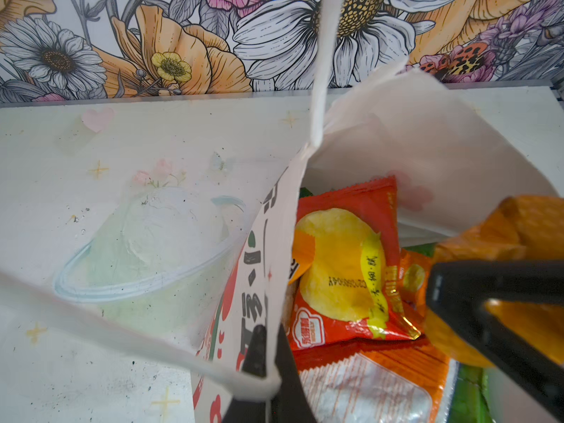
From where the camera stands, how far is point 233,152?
0.40 meters

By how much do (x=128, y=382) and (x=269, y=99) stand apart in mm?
454

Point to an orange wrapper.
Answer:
(555, 226)

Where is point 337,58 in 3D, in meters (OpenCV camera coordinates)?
(0.098, -0.258, 0.425)

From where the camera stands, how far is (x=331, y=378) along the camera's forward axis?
5.15 inches

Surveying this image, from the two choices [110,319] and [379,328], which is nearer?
[379,328]

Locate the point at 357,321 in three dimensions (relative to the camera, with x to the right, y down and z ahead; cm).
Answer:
(3.9, 5.3, 12.7)

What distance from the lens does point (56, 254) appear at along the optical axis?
318 millimetres

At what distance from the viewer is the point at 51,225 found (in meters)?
0.33

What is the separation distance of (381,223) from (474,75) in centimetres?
58.9

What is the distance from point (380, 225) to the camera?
0.15m

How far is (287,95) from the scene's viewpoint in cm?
46.0

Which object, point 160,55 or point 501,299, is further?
point 160,55

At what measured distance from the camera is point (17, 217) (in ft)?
1.07

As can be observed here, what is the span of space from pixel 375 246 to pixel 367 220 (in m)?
0.02

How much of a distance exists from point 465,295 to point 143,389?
357 mm

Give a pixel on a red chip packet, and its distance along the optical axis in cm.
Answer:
(342, 256), 13.6 cm

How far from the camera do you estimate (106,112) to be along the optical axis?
0.39 metres

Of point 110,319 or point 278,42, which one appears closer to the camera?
point 110,319
